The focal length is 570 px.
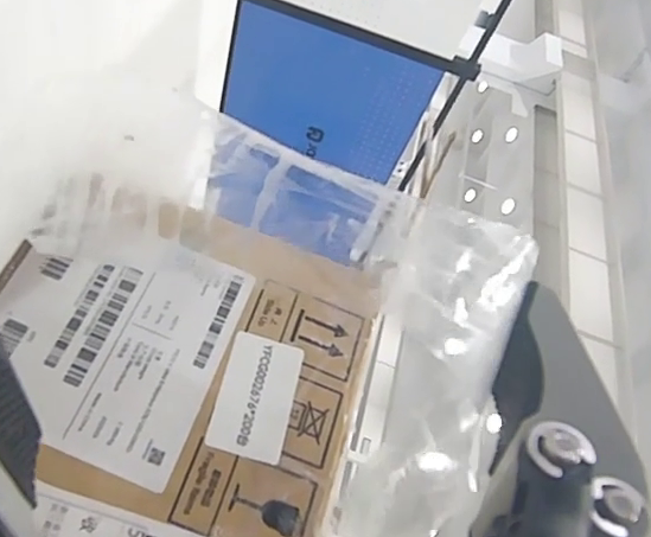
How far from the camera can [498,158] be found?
837.4cm

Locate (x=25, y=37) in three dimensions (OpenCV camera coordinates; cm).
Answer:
(-10.3, -8.0, 18.1)

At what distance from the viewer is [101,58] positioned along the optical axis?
0.806ft

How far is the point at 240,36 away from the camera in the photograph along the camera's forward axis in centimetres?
250.3

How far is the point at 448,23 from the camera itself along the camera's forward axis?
228.3cm

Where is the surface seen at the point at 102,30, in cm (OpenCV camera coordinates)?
(-9.7, -10.5, 23.6)

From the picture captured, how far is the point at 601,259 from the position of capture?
7528 millimetres

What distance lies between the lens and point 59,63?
21.0 cm

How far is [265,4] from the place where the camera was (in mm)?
2371

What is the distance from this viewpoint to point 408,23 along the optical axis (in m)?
2.31

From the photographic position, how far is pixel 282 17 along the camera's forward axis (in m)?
2.39
